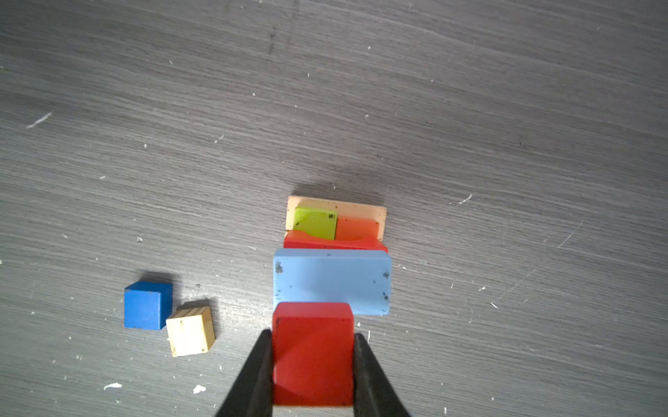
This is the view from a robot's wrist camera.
<question>Could you estimate how far the light blue block at (331, 280) is from the camera? Report lengths in inches.</question>
<answer>4.7 inches.</answer>
<question>Could you estimate how far pixel (514, 386) is from the camera? Report lengths in inches.</question>
<answer>8.0 inches.</answer>
<question>Could you estimate how far the red cube at (312, 360) is from the camera? Report lengths in inches.</question>
<answer>3.1 inches.</answer>
<question>Could you estimate how far pixel (584, 267) is from the camera? Report lengths in inches.</question>
<answer>7.6 inches.</answer>
<question>Could you estimate how far pixel (433, 338) is from the camera? Report lengths in inches.</question>
<answer>7.9 inches.</answer>
<question>Could you estimate how far pixel (246, 333) is from the camera? Report lengths in inches.</question>
<answer>8.0 inches.</answer>
<question>Distance of pixel (522, 23) from camera < 3 inches? (Y/N)</question>
<answer>N.</answer>
